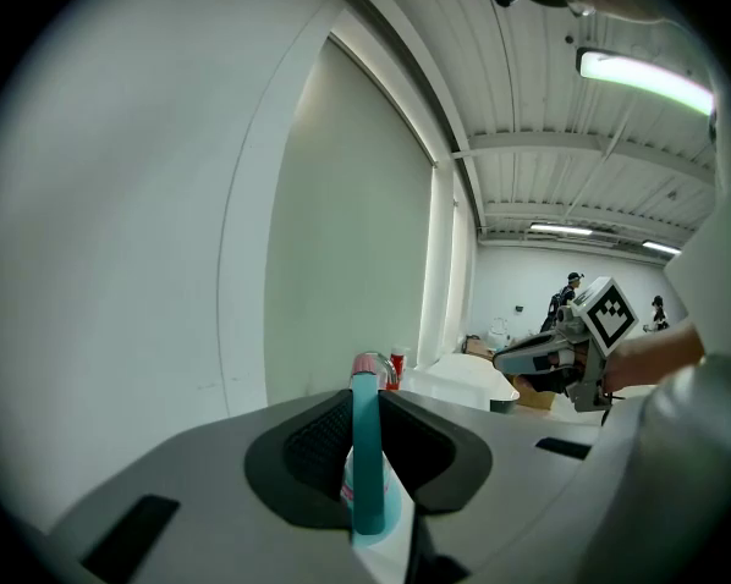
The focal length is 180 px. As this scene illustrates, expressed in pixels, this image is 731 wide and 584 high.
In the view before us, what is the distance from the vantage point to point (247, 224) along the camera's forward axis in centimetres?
32.6

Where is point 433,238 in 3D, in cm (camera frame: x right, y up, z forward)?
(63.9, 50.9, 165.2)

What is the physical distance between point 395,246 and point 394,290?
0.906ft

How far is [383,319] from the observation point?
1.07 meters

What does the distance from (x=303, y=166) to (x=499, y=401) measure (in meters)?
1.50

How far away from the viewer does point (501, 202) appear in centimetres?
269.7

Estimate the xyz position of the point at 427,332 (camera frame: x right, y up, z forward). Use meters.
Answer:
(0.582, -0.386, 1.656)

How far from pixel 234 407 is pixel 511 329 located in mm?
5047

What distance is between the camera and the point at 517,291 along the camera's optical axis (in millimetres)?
3603

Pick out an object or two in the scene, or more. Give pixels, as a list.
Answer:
- teal spray bottle [366,475]

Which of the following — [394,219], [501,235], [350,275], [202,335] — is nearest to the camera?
[202,335]

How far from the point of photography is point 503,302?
376.2 centimetres

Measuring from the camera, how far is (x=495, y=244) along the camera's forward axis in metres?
3.85

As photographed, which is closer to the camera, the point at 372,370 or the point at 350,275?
the point at 372,370

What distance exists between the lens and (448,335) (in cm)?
243.0

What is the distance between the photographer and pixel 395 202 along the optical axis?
1.07 metres

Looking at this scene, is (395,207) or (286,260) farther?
(395,207)

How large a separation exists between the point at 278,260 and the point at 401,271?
0.86 m
